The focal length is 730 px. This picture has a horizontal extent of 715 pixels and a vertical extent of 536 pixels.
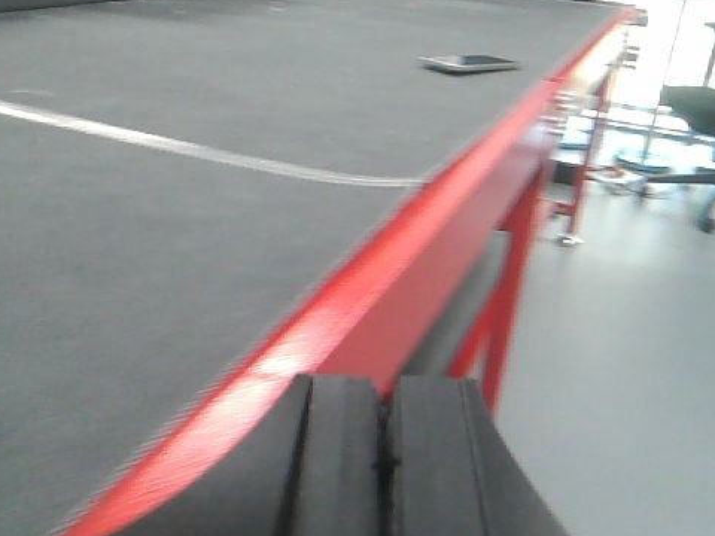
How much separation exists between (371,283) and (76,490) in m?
0.194

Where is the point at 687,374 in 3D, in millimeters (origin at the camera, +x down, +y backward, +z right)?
(273, -1883, 845)

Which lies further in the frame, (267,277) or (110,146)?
(110,146)

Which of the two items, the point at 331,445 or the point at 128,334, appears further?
the point at 128,334

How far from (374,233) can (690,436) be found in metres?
1.436

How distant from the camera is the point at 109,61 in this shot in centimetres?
101.5

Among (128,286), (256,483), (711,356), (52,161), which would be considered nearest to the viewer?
(256,483)

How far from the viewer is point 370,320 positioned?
0.379m

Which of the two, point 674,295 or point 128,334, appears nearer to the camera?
point 128,334

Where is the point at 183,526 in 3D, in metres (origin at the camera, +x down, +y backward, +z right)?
(0.027, -0.077, -0.018)

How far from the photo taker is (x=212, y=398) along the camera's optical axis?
294 mm

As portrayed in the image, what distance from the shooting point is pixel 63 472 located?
0.875 feet

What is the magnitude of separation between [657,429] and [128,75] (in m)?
1.346

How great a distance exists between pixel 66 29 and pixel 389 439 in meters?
1.348

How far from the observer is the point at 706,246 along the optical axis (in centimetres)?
272.5

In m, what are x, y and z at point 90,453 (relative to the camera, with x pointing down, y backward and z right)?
(0.066, -0.266, -0.095)

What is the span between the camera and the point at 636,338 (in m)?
2.047

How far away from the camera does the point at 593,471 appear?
1507mm

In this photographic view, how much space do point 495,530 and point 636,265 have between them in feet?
8.562

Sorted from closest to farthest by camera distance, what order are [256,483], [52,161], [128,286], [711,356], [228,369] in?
[256,483] → [228,369] → [128,286] → [52,161] → [711,356]

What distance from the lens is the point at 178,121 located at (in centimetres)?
73.4

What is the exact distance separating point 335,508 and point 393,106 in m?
0.822

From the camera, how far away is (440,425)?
0.338ft
